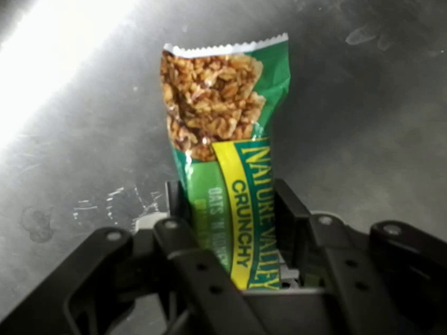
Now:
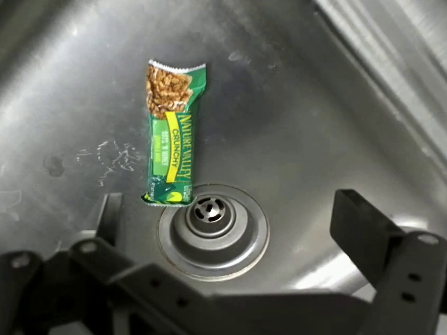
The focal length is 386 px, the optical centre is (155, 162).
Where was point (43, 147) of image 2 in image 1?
[19, 196]
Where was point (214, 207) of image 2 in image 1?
hidden
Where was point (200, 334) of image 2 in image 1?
on the gripper
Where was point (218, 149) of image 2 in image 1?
[317, 205]
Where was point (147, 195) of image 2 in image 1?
hidden
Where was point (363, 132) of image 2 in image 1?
out of view
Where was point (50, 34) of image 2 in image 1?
[26, 4]
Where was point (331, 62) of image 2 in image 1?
out of view
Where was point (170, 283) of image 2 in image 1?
on the gripper
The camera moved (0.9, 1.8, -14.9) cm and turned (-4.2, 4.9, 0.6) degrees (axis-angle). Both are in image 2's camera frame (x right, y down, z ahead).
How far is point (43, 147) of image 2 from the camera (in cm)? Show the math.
In image 1: (19, 196)
Lens distortion: small
Corrected for the turn = (19, 196) rotated by (4.2, -4.9, -0.6) degrees = (-19, 170)
Shift in x = -19 − 43 = -62 px
Pixels from centre = -19 − 155 = -174 px
Depth = (focal length × move right − pixels from centre × move ahead) / shift = (386 × 0.9 − (-174) × (-14.9)) / (-62) = (347.4 − 2592.6) / (-62) = -2245.2 / (-62) = 36.2 cm
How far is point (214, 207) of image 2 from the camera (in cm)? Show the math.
In image 1: hidden, so can't triangulate
Estimated depth ≈ 39.5 cm
